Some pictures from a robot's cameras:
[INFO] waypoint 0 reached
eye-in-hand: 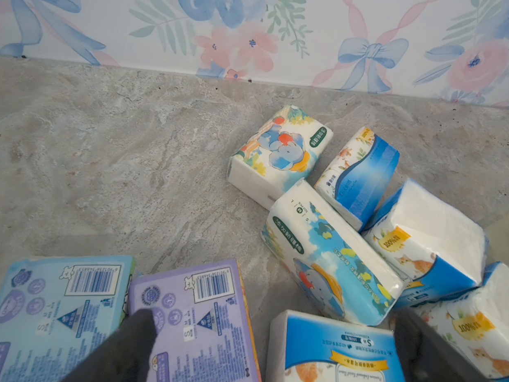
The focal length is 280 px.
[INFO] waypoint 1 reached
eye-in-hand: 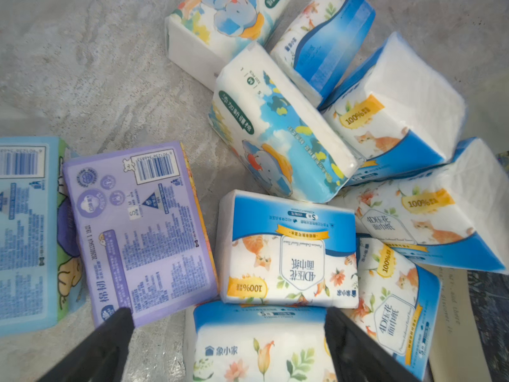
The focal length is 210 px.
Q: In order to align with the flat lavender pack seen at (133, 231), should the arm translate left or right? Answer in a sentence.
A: For the flat lavender pack seen at (133, 231), it's left.
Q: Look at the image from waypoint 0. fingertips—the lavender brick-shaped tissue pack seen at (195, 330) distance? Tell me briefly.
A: Approximately 17.5 cm.
